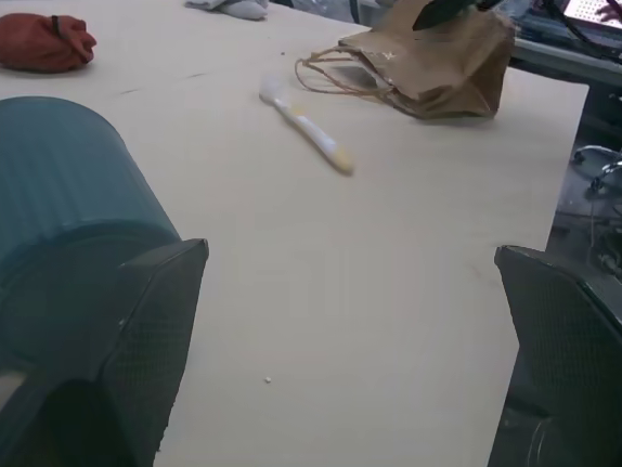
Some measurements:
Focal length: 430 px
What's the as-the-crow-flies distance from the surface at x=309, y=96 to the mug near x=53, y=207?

Roughly 14.0 in.

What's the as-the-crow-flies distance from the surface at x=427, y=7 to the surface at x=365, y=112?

Roughly 5.6 in.

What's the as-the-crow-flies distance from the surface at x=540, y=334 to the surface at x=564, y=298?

Roughly 0.4 in.

